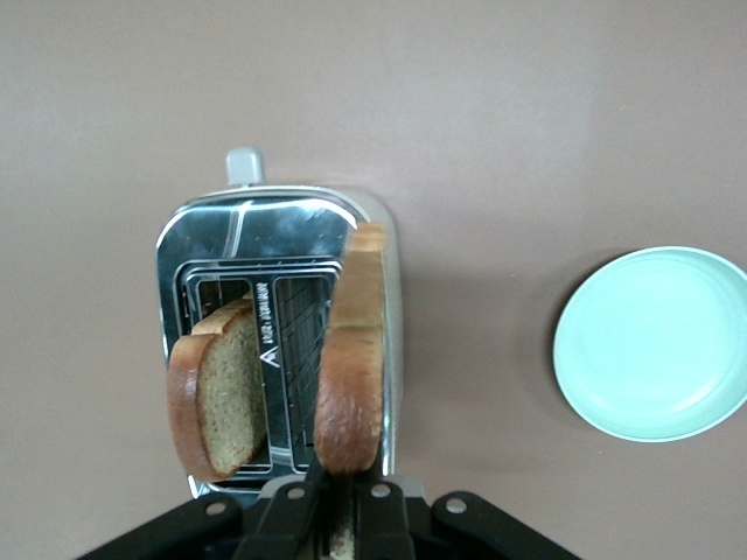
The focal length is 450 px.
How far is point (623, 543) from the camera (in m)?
0.503
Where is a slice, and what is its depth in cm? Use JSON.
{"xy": [350, 350], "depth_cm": 12.6}
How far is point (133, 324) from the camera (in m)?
0.503
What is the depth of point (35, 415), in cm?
53.9
